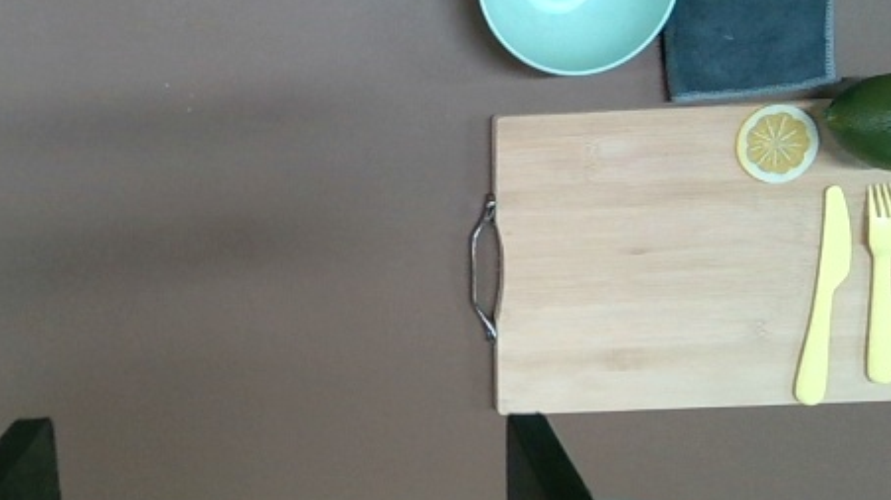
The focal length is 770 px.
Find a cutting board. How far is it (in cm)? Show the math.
Pixel: (660, 269)
Edge pixels: (711, 104), (722, 406)
Span in the image = √((722 − 711)² + (406 − 104)²) = 302 px
True span ≈ 23.9 cm
Distance = focal length × true span ÷ span in the image = 770 × 23.9 ÷ 302 = 60.9 cm
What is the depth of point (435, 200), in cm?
57.9
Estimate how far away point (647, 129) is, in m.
0.556
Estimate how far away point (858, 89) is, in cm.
51.3
